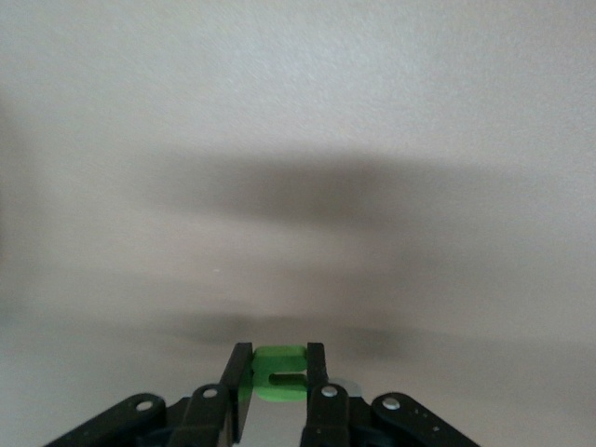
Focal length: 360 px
how far is pixel [154, 131] from pixel [523, 172] in real life
I need it in centimetres.
=> Approx. 17.3 cm
Estimate depth: pixel [303, 38]. I need it in centimetres.
=> Approx. 15.5 cm
In three-dimensional space, how far apart are pixel [336, 175] and pixel [328, 32]? I need it in centimetres.
=> Approx. 6.2 cm
Pixel [328, 32] and pixel [406, 304]: which one is nearer to the camera?
=> Pixel [328, 32]
